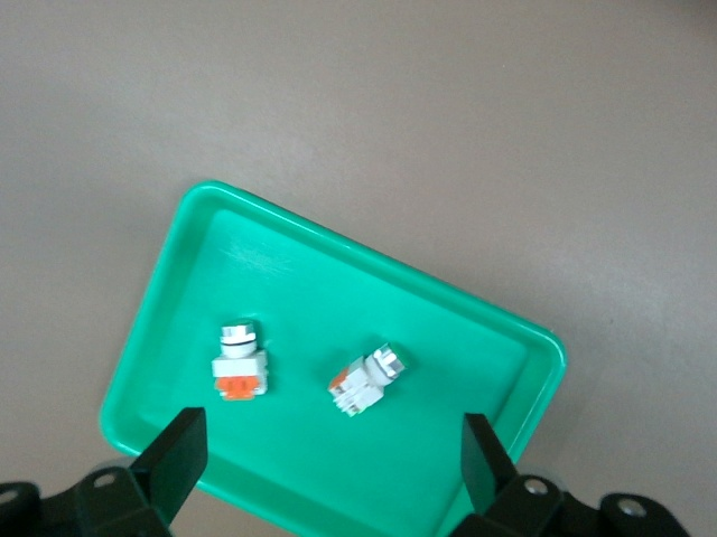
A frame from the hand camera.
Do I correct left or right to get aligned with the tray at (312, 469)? Left
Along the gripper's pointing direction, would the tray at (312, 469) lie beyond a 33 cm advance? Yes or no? No
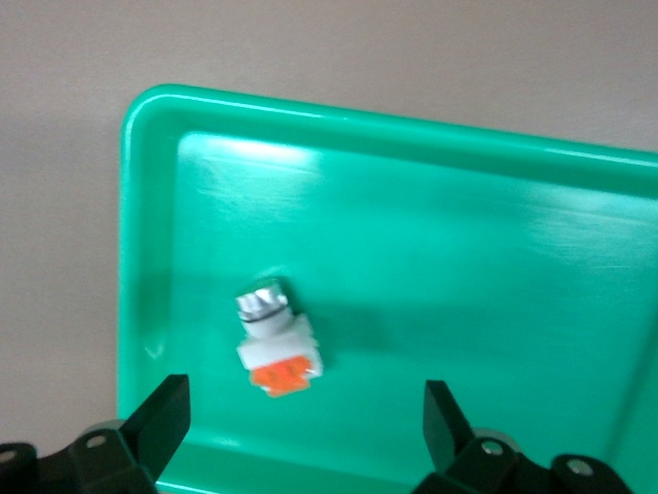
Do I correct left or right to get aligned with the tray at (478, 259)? Right
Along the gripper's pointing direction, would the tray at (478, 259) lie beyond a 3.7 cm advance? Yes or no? Yes
